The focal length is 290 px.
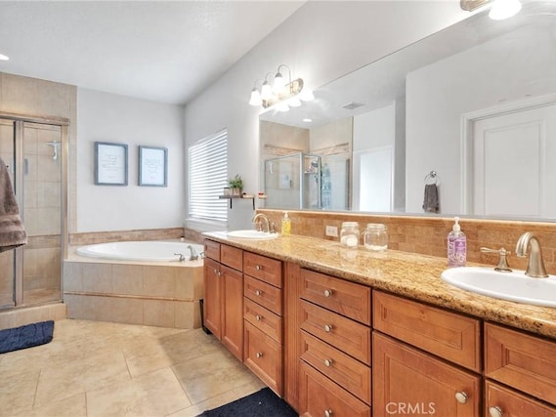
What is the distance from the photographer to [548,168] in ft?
3.49

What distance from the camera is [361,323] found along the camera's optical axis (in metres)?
1.07

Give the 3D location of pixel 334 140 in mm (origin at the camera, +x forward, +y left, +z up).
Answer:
(2039, -395, 474)

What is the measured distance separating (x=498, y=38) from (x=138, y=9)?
233 cm

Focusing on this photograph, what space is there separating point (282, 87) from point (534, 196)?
184 centimetres

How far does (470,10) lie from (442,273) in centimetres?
115

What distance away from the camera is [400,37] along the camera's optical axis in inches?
62.1

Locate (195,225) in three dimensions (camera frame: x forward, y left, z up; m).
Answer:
(4.10, 1.14, -0.23)

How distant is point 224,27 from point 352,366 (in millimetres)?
2593

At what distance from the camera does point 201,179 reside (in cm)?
403

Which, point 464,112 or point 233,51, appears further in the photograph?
point 233,51

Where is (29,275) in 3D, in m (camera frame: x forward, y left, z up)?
(2.97, 2.47, -0.67)

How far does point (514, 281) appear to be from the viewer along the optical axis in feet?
3.32

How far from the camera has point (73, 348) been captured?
7.56ft

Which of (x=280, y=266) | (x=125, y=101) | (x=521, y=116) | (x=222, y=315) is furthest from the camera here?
(x=125, y=101)

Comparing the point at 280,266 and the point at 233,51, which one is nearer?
the point at 280,266

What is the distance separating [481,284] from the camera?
106 cm

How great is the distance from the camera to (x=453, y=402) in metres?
0.80

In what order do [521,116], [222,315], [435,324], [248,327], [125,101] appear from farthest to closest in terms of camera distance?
[125,101] → [222,315] → [248,327] → [521,116] → [435,324]

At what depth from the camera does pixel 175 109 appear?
4345 mm

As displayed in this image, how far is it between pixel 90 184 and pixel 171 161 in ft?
3.51

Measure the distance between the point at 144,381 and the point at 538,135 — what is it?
2402 mm

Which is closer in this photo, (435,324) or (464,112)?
(435,324)
